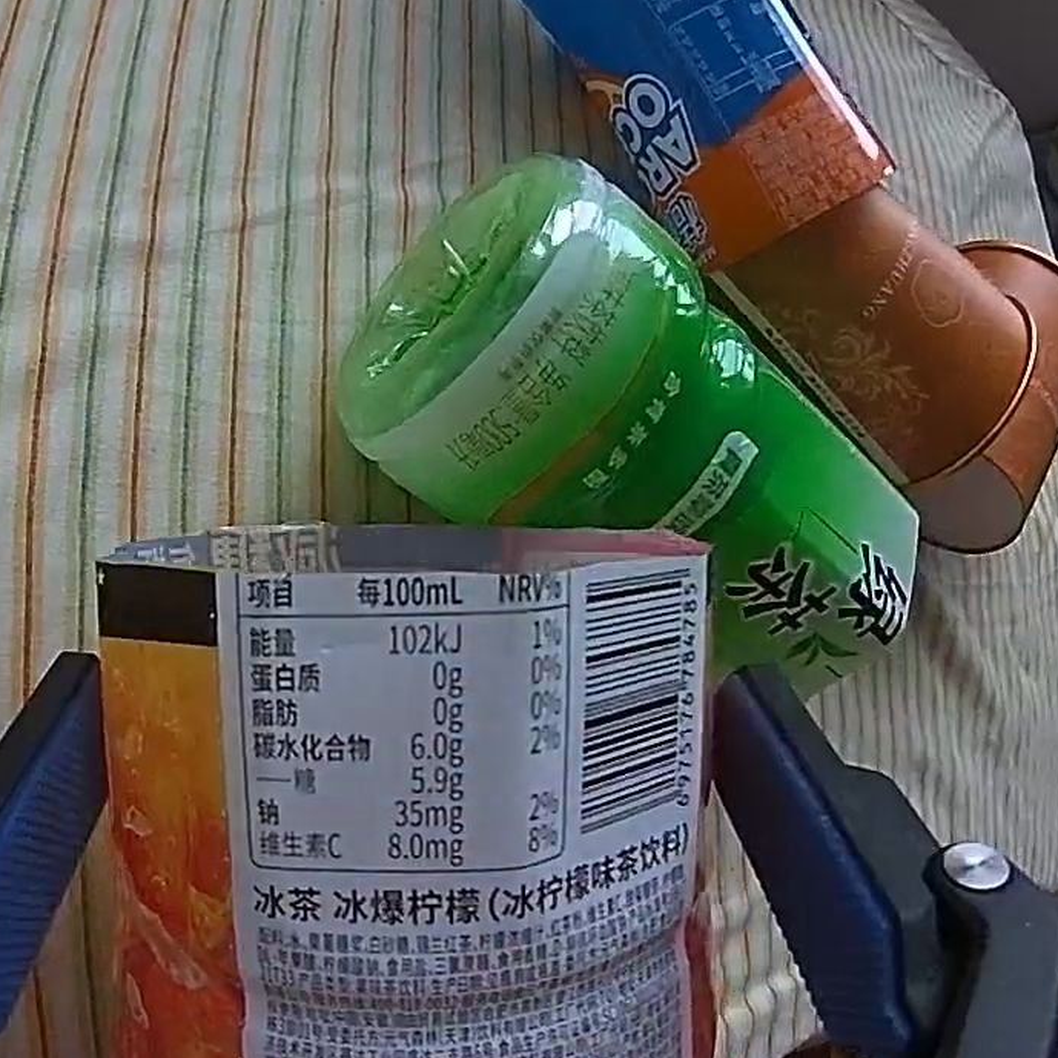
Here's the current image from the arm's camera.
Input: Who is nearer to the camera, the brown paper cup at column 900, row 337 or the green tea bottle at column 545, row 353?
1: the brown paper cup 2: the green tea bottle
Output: 2
